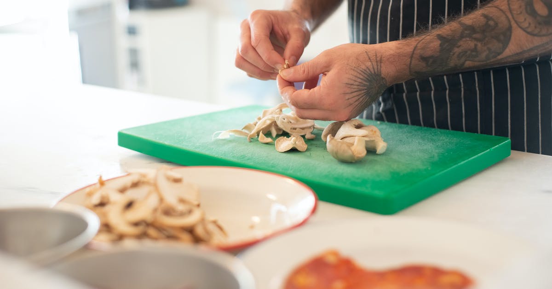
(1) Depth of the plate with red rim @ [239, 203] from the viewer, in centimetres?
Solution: 82.5 cm
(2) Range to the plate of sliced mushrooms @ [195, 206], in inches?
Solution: 28.6 in
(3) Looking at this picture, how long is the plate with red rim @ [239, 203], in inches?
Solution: 9.8 in
